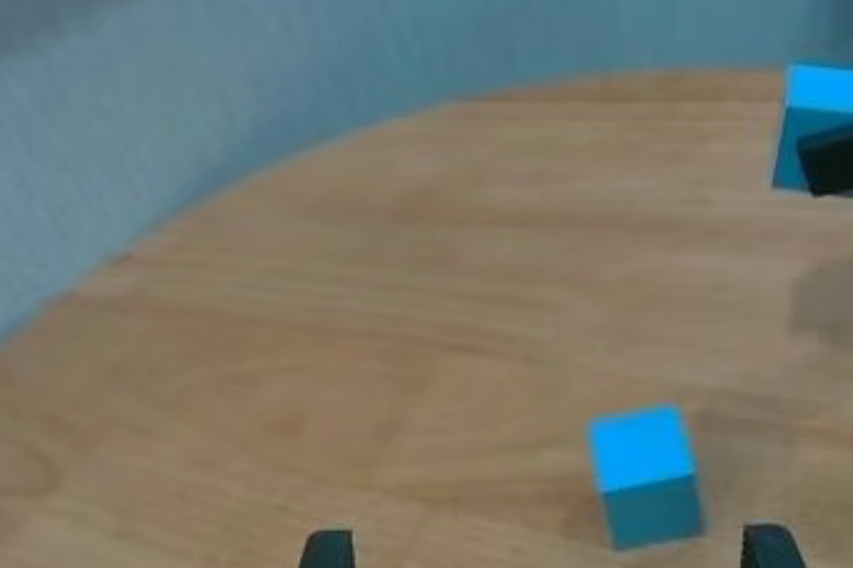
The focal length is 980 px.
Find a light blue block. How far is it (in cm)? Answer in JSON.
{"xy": [644, 466], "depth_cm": 30.3}
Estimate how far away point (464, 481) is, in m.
0.356
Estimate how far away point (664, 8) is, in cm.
89.4
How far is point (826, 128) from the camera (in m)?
0.298
